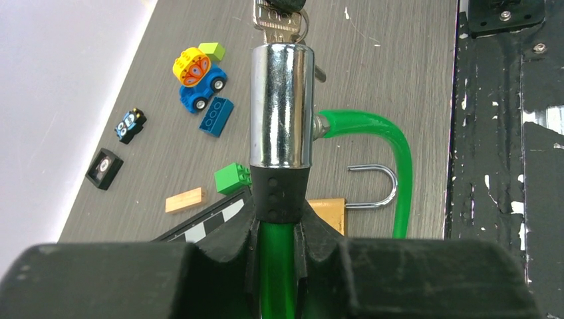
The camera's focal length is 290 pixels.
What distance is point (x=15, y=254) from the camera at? Approximately 56.3 cm.
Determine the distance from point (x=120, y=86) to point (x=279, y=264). Straight line: 75.6 cm.
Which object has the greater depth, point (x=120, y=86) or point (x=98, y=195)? Point (x=120, y=86) is the more distant one.
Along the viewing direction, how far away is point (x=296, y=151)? The depth is 9.3 cm.
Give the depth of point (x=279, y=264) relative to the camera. 9.6 cm from the camera.
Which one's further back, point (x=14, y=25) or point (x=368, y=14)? I think point (x=14, y=25).
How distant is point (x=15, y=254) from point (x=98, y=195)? It's about 18.9 cm.
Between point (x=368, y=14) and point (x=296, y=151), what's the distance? Straight line: 42.1 cm.
